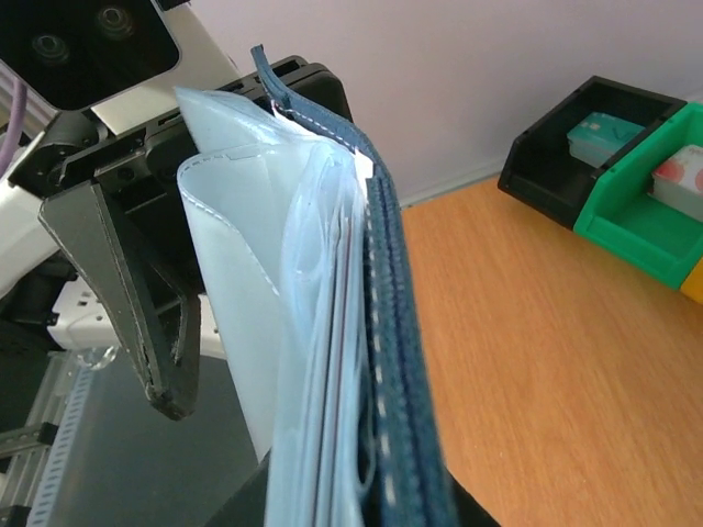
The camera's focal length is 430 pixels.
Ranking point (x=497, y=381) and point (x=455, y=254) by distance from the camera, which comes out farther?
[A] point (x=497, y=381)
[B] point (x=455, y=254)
B

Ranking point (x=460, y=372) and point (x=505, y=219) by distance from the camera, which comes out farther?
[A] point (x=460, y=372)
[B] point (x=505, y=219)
B

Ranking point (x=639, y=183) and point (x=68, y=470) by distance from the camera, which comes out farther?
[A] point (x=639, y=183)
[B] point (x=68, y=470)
B

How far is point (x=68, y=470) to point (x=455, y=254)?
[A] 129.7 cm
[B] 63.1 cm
B

